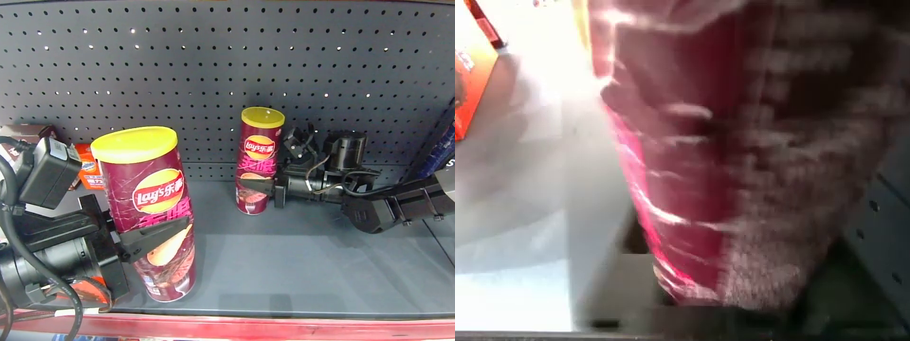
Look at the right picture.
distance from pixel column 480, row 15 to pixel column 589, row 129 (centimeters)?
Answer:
25.1 centimeters
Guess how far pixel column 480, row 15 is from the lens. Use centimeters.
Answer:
38.7 centimeters
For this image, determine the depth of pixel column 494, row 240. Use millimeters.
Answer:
212 millimeters
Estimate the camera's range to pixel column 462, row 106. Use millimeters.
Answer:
304 millimeters
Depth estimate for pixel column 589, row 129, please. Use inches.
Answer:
10.9 inches
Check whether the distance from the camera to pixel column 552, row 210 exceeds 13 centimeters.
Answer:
yep
